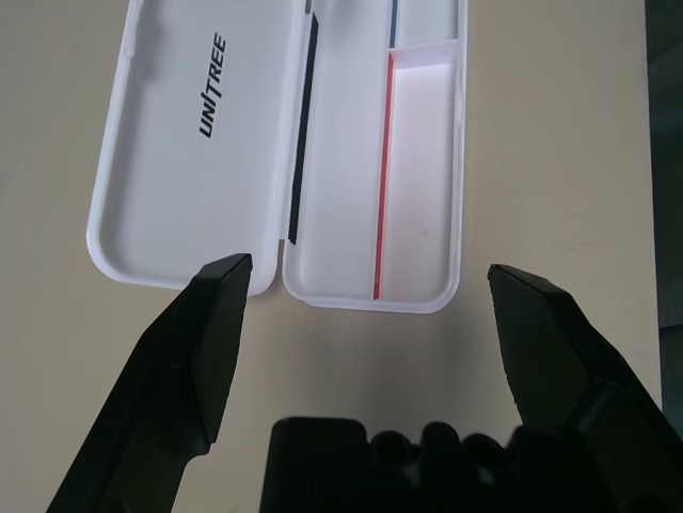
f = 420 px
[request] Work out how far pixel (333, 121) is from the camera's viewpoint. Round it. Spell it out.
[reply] twenty-three centimetres
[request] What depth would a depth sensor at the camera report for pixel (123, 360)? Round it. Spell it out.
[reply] twenty-five centimetres
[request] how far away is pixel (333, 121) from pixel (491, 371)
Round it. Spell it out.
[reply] fifteen centimetres
